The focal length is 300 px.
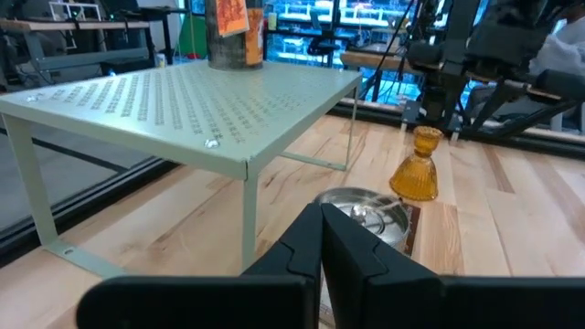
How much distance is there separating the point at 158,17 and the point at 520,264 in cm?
355.8

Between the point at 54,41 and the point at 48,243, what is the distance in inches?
123.44

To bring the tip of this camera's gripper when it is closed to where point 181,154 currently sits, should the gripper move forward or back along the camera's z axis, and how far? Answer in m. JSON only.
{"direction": "forward", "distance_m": 0.053}

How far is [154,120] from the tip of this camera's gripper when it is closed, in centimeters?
14.4

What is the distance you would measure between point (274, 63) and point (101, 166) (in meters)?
2.13

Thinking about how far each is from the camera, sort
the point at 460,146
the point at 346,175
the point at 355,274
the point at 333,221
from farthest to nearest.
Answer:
the point at 460,146 > the point at 346,175 > the point at 333,221 > the point at 355,274

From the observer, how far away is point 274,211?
14.56 inches

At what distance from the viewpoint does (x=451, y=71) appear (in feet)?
1.25

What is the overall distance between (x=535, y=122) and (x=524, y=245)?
37.2 cm

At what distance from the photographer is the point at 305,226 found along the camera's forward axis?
8.4 centimetres

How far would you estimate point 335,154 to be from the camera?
528mm

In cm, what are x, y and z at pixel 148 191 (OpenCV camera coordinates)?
(-19.4, 3.2, 39.2)

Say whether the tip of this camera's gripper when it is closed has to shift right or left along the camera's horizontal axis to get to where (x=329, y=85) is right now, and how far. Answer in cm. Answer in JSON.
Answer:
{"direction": "right", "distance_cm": 2.9}

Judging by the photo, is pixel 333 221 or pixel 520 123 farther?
pixel 520 123

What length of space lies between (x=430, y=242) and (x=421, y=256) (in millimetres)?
30

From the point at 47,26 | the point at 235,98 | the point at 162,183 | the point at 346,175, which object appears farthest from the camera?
the point at 47,26

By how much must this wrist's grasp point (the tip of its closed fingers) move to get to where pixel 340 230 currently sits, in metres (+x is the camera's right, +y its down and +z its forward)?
(0.003, -0.002, -0.028)

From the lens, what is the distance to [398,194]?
424 mm

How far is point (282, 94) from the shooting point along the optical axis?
0.927 ft

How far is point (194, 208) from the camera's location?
0.36 meters

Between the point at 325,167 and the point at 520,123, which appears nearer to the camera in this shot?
the point at 325,167

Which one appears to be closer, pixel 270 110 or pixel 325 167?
pixel 270 110

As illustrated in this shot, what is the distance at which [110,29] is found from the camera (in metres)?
2.78

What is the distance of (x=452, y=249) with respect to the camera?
12.83 inches

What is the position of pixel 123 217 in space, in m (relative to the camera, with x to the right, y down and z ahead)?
(-0.196, 0.058, 0.339)

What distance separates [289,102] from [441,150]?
1.436ft

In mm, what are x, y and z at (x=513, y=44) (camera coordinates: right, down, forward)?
(237, -133, 317)
